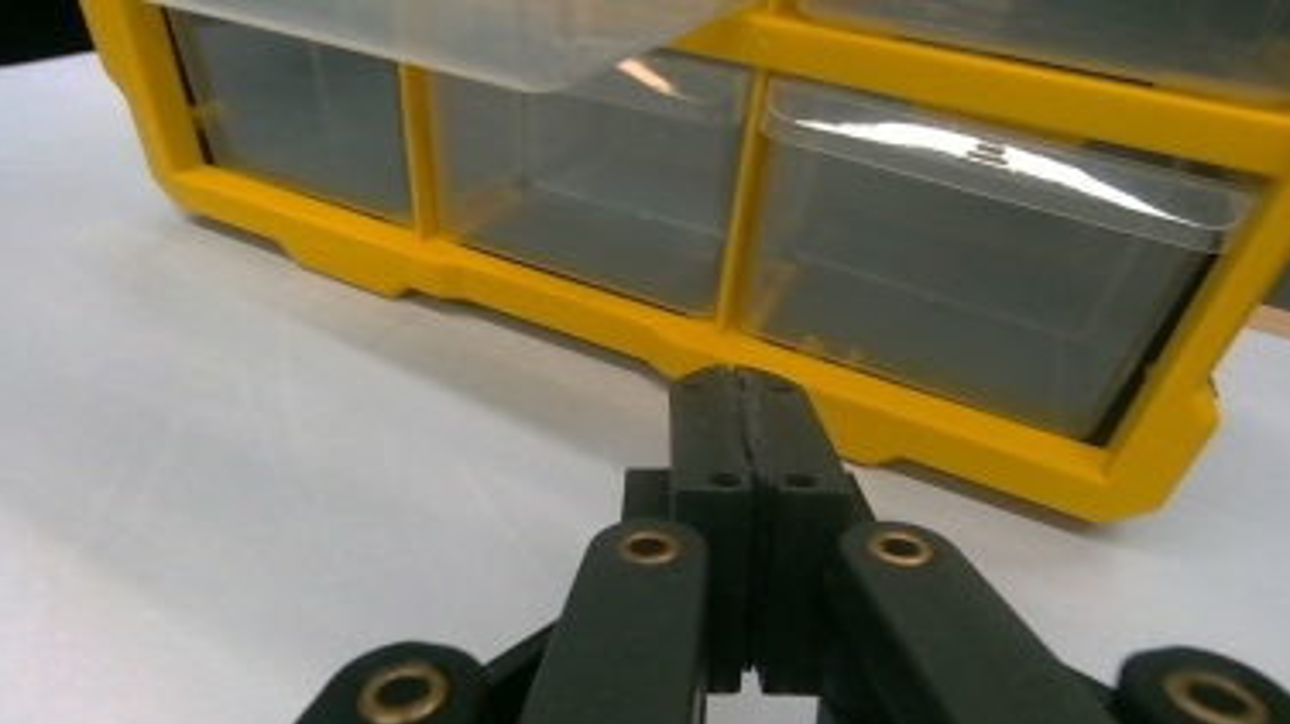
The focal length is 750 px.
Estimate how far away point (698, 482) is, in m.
0.09
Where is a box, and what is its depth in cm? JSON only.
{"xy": [982, 259], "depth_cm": 19.9}
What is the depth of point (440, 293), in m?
0.27
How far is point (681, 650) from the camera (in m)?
0.06
